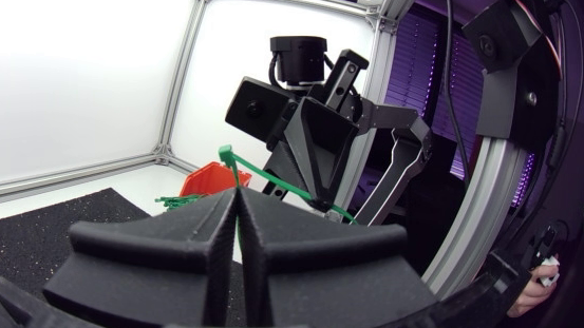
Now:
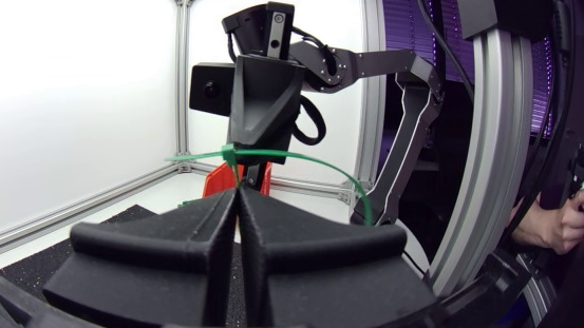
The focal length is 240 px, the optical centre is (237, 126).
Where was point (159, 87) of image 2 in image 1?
[158, 75]
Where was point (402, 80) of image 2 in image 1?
[398, 133]
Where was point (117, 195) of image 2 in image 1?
[92, 174]
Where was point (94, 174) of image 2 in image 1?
[74, 148]
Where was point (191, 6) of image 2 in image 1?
[209, 3]
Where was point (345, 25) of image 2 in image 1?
hidden
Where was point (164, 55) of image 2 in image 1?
[170, 44]
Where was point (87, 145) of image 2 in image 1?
[74, 117]
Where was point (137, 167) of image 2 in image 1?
[117, 149]
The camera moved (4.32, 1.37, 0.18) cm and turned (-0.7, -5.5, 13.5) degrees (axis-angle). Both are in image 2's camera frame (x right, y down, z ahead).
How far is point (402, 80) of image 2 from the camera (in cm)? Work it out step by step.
Match in image 1: (398, 133)
Lens distortion: too large to triangulate
Depth by eye ≈ 34.7 cm
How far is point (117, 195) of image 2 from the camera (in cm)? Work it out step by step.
Match in image 1: (92, 174)
Lens distortion: too large to triangulate
Depth by eye ≈ 69.7 cm
